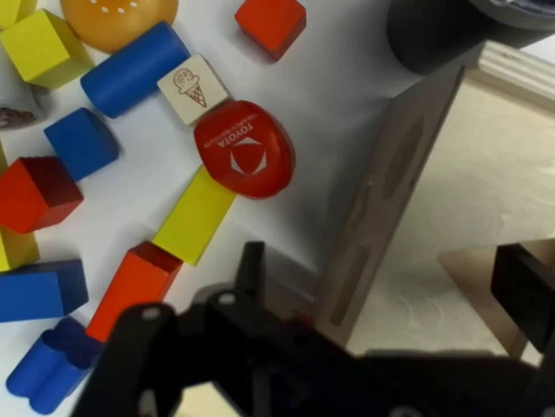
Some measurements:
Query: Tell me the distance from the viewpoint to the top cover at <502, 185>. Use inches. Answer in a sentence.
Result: Judging by eye, the top cover at <502, 185> is 5.4 inches from the camera.
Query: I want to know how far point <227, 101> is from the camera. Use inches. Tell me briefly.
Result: Along the camera's viewing axis, point <227, 101> is 9.7 inches out.
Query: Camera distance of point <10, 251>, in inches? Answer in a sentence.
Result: Relative to the camera, point <10, 251> sits at a depth of 10.2 inches.
